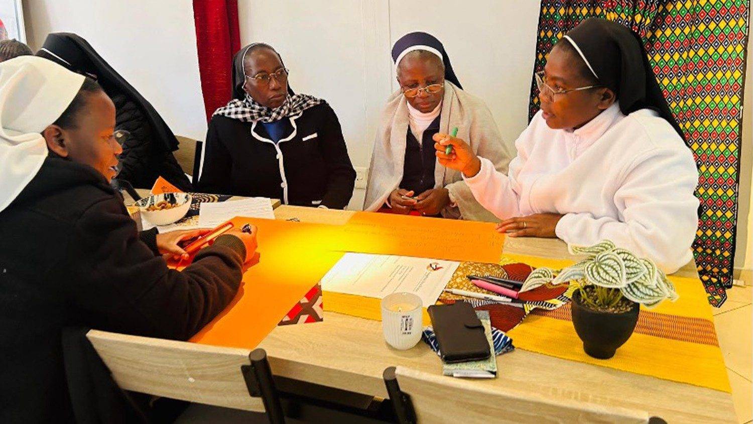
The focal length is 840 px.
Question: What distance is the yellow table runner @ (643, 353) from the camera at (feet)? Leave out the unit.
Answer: 4.9

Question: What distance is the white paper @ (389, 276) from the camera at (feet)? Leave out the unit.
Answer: 5.9

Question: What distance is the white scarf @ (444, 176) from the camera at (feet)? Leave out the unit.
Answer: 8.6

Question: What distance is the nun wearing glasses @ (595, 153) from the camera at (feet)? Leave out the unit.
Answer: 6.3

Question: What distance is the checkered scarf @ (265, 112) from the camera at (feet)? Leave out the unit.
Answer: 9.0

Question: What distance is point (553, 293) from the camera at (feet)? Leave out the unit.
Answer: 5.6

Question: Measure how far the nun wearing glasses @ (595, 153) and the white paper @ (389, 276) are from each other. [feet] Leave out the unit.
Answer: 1.8

